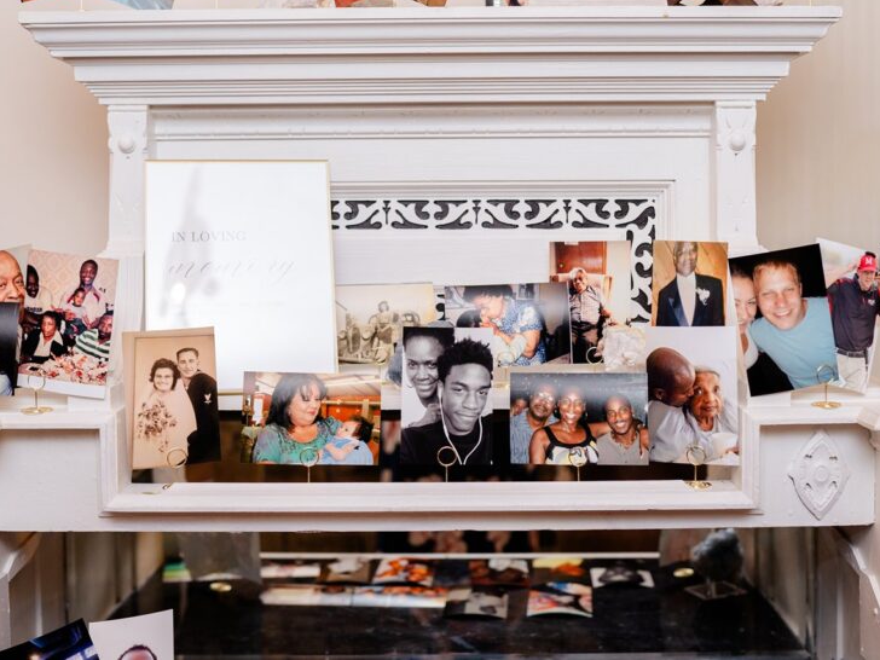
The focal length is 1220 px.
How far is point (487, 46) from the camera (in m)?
1.331
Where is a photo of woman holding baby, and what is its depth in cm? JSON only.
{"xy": [310, 428], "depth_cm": 127.0}
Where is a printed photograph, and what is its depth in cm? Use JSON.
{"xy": [854, 308], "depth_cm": 128.6}
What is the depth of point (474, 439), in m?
1.265
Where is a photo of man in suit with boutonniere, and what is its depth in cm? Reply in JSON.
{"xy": [689, 284], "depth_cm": 127.6}
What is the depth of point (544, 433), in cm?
126.3
